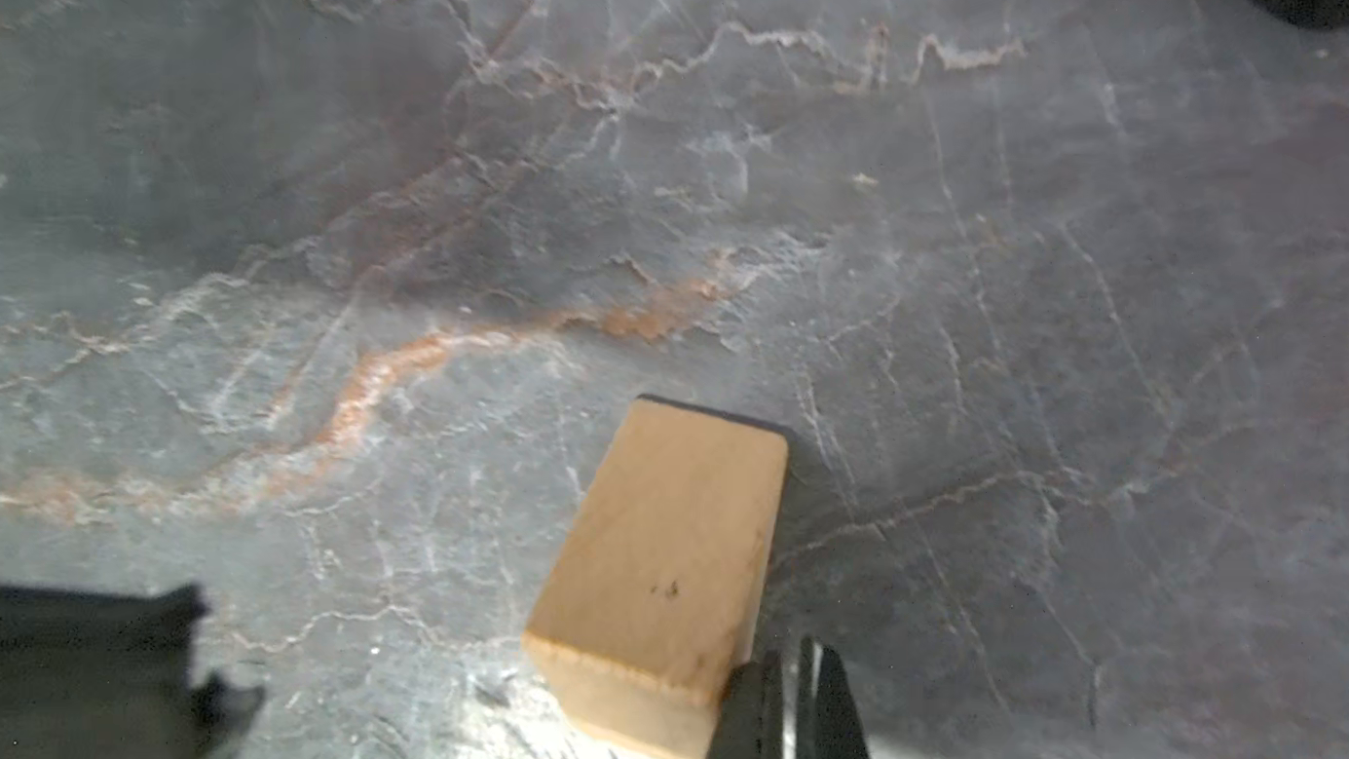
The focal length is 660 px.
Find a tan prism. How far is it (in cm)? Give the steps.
Pixel: (667, 559)
Edge pixels: (569, 532), (757, 616)
Size in pixels = √((757 - 569)² + (616 - 532)²) = 206 px
True size ≈ 3.1 cm
Depth = focal length × true size / size in pixels = 660 × 3.1 / 206 = 9.9 cm
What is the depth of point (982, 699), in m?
0.109
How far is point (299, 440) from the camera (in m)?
0.132
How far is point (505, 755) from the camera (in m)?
0.124
